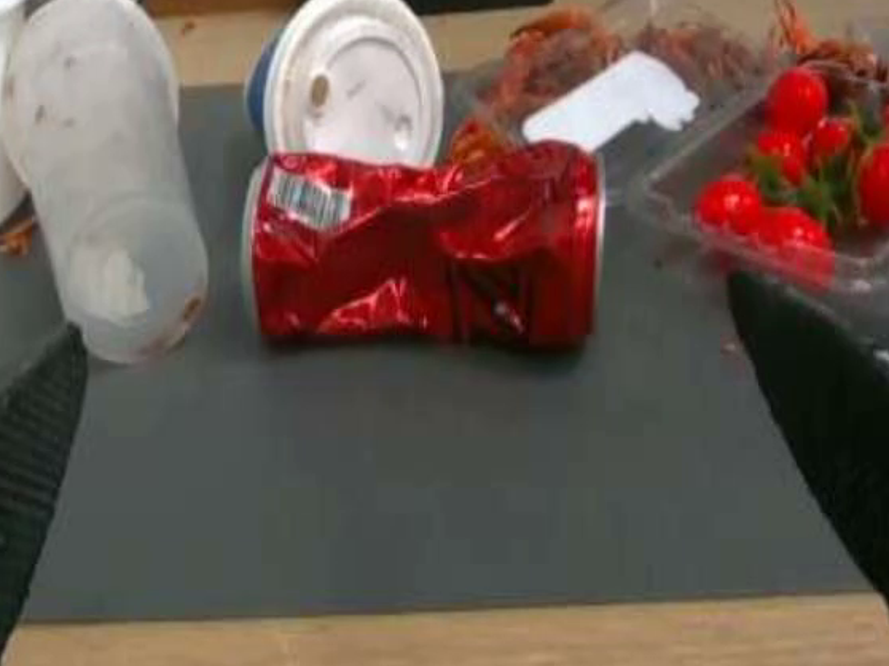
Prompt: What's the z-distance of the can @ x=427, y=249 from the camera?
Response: From where the picture was taken, the can @ x=427, y=249 is about 296 mm away.

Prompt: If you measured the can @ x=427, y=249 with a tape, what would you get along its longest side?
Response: The estimated length of the can @ x=427, y=249 is 126 mm.

